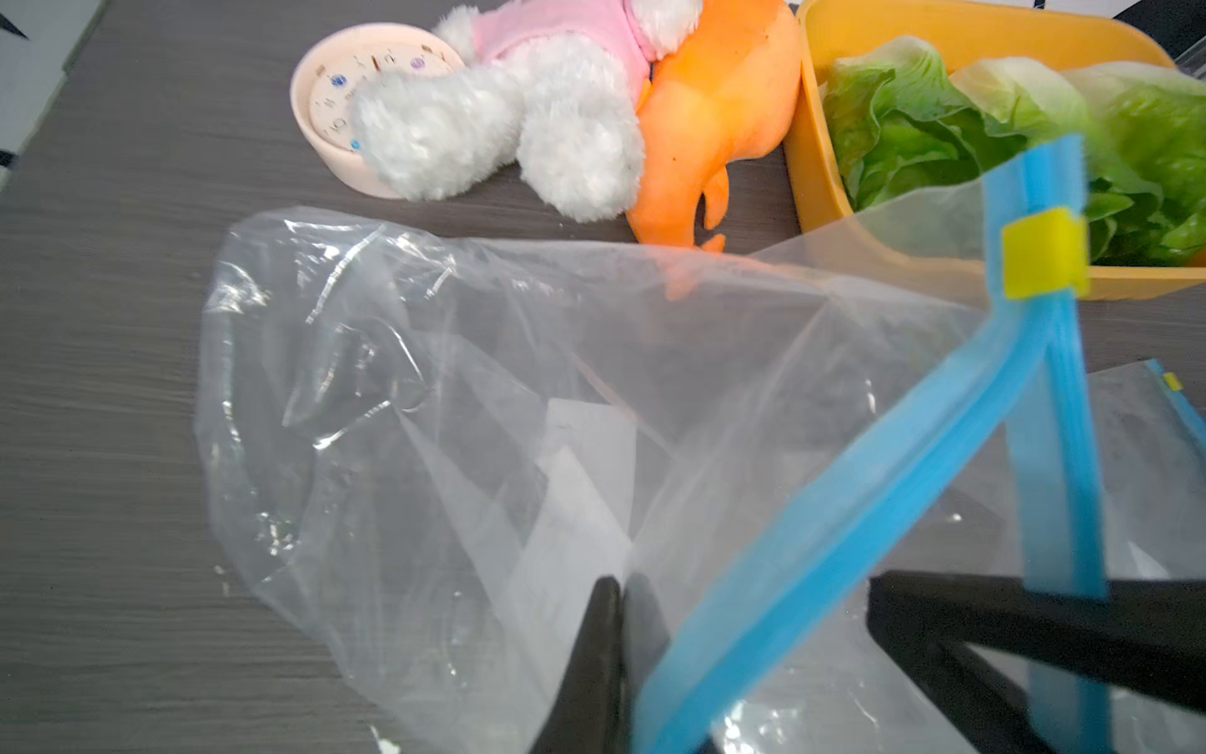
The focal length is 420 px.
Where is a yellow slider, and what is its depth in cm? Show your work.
Location: (1043, 251)
Endpoints: (1042, 212), (1046, 293)
Apparent span = sqrt((1046 - 1042)^2 + (293 - 212)^2) = 81 px
True span ≈ 1.7 cm
Distance = focal length * true span / apparent span = 420 * 1.7 / 81 = 8.8 cm
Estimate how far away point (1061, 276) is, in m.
0.089
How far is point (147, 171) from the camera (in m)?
0.300
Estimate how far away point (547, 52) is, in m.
0.259
